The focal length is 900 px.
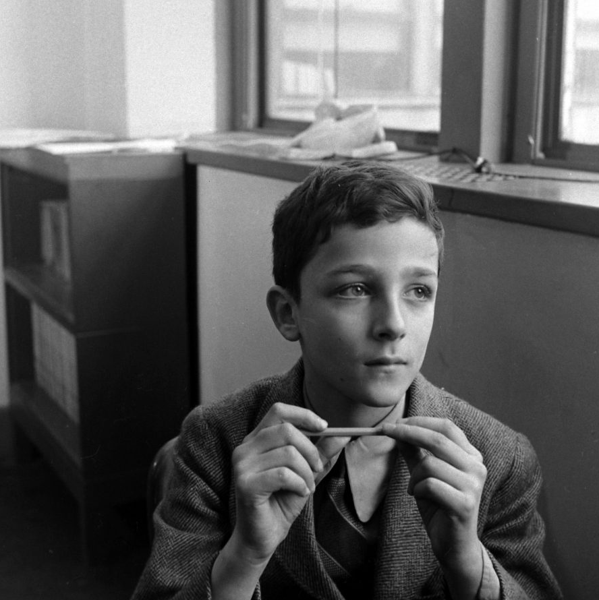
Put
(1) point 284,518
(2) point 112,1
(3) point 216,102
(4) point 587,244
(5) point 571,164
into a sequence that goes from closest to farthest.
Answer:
1. (1) point 284,518
2. (4) point 587,244
3. (5) point 571,164
4. (2) point 112,1
5. (3) point 216,102

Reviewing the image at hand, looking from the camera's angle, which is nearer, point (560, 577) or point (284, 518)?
point (284, 518)

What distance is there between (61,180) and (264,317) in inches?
34.3

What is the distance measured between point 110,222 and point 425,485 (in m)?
1.39

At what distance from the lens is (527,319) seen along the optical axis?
1.13m

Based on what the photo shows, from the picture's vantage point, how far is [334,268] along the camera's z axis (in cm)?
77

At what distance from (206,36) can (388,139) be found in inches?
20.4

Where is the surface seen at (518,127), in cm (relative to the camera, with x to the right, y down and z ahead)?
(38, -30, 155)

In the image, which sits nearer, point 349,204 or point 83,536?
point 349,204

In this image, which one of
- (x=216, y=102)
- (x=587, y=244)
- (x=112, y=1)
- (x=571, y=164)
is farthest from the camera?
(x=216, y=102)

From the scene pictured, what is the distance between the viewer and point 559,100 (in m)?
1.50

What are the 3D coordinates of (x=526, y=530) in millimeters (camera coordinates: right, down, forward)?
(217, 221, 863)

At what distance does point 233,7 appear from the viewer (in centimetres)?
206

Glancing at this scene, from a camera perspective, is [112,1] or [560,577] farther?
[112,1]

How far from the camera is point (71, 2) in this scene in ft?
6.10

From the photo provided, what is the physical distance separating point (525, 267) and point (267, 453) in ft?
1.79

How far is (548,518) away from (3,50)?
139 centimetres

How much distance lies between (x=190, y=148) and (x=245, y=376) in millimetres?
706

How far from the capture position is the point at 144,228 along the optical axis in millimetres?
1999

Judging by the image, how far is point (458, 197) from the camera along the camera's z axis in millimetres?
1208

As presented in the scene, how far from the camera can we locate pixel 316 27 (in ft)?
7.21

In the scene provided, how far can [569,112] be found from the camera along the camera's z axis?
1.49 meters

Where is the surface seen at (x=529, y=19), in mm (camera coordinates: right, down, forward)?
(385, -468, 1493)
